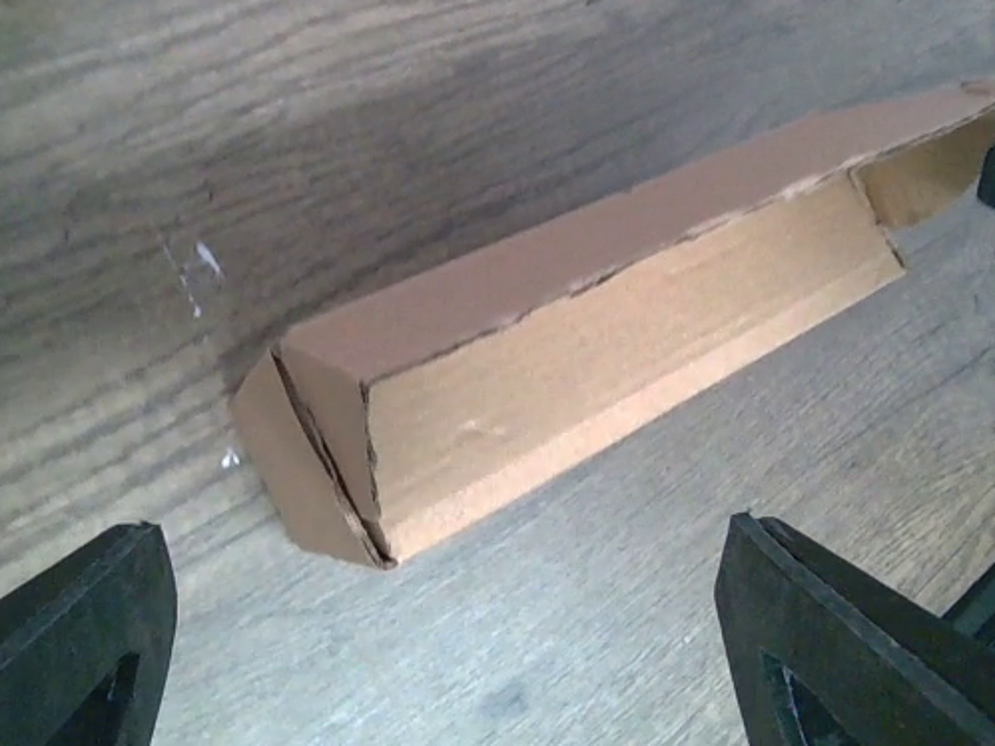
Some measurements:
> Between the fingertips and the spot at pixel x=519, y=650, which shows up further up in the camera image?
the fingertips
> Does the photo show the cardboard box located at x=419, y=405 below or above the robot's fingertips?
above
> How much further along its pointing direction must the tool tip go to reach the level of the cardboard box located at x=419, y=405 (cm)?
6.6 cm
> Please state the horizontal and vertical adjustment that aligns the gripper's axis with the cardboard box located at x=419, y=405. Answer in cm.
0.5 cm to the left, then 2.1 cm down
